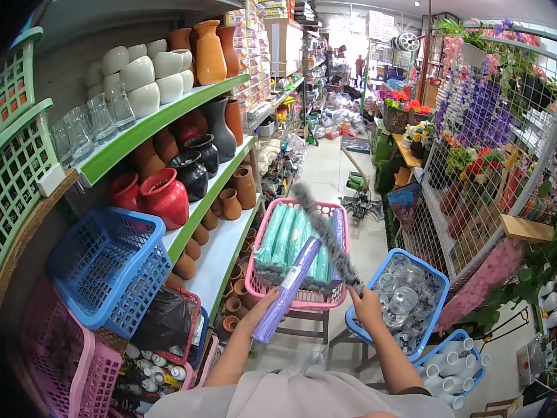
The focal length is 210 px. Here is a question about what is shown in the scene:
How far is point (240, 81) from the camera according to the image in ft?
2.60

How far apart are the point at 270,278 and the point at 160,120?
60.3 cm

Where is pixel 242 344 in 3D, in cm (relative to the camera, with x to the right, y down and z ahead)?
(-9.1, 31.7, 42.2)

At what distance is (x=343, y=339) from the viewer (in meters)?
1.04

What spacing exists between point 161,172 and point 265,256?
0.44m

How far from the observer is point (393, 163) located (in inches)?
89.67

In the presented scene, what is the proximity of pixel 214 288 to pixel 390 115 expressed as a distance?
6.871ft

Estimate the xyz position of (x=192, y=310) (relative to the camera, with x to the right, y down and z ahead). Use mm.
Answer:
(-321, 368, 668)

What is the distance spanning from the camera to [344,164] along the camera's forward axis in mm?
2727

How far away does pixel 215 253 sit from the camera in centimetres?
104.6

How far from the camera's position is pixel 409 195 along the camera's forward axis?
4.297 ft

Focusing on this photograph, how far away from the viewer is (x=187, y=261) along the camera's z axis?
87.6cm

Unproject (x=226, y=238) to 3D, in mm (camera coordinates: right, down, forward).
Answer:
(-282, 157, 1119)

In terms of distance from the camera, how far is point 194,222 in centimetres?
67.5

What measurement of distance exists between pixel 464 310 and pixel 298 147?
2.14m

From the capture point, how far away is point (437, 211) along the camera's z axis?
104.6cm

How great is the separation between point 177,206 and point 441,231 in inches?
49.55

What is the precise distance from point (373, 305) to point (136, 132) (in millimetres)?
686
